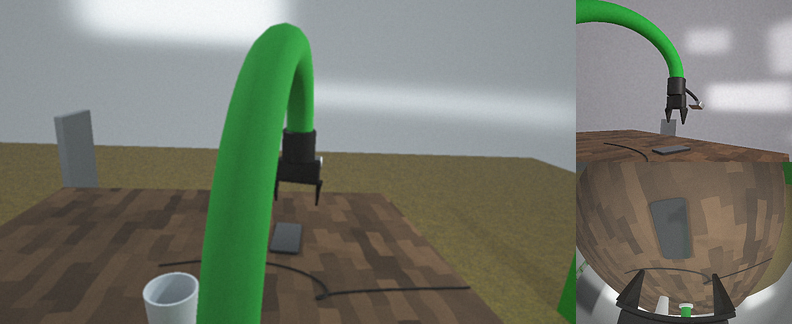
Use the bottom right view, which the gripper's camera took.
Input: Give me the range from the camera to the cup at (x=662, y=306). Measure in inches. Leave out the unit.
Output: 12.8
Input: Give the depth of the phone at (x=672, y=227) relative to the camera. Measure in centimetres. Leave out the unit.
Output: 16.6
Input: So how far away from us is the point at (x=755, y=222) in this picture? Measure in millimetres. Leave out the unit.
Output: 154
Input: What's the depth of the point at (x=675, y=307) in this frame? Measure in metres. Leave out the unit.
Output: 0.507
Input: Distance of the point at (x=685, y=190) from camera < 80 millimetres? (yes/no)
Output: No
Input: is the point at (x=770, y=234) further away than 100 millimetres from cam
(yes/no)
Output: Yes
